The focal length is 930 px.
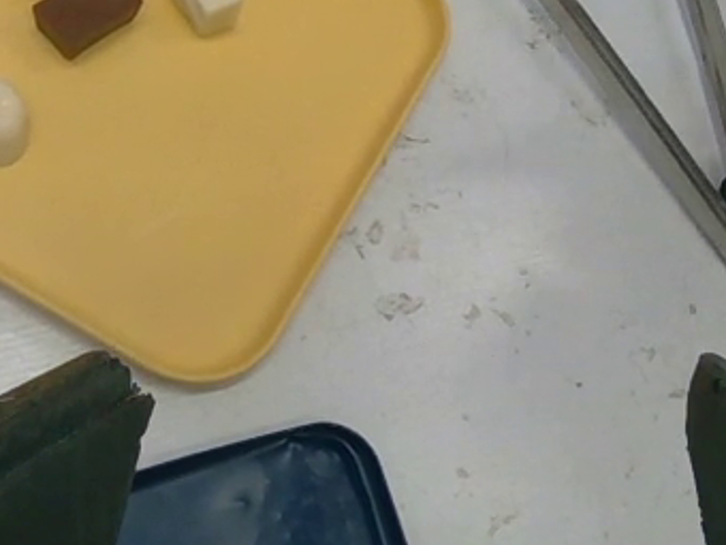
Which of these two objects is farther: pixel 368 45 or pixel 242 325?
pixel 368 45

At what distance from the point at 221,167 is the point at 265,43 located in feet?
0.199

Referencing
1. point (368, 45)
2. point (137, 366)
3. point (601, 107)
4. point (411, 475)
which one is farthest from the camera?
point (601, 107)

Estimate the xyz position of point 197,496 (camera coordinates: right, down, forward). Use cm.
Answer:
(-5.9, 8.1, 34.1)

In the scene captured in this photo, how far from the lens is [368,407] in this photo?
37.6cm

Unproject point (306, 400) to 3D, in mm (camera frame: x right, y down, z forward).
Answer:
(-21, 50, 368)

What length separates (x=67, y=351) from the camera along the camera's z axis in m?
0.340

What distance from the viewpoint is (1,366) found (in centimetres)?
33.1

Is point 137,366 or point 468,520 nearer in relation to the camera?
point 137,366

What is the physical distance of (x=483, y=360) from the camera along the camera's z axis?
1.313ft

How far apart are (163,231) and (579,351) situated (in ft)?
0.631

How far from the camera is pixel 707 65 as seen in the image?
49.4cm

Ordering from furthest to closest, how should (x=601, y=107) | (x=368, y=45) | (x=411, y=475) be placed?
(x=601, y=107) → (x=368, y=45) → (x=411, y=475)

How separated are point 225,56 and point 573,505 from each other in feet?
0.796

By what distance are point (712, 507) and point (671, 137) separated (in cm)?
37.3

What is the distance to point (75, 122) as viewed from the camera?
35.9 centimetres

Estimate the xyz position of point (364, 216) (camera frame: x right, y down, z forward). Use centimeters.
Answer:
(0.1, -2.4, 39.7)

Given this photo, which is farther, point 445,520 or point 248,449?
point 445,520

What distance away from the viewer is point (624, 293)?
43.6 cm

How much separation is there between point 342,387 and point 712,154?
24.7cm

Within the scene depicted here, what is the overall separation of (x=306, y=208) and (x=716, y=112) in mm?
247

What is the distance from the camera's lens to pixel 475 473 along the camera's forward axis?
386mm

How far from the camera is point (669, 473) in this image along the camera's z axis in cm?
42.1
